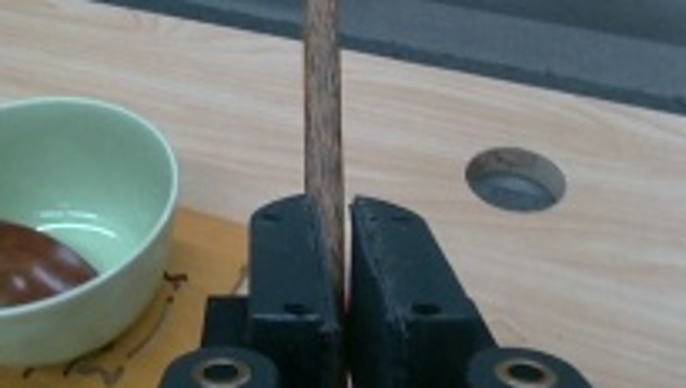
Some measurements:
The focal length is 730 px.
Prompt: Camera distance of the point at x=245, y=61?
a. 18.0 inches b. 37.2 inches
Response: a

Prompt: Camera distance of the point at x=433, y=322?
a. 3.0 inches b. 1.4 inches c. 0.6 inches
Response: a

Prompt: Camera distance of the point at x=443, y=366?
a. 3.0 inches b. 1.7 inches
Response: a

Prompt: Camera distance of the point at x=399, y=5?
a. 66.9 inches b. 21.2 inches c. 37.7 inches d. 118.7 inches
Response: a

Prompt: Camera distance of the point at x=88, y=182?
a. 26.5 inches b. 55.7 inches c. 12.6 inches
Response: c

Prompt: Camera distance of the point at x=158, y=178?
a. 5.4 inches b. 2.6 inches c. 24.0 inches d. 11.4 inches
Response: d

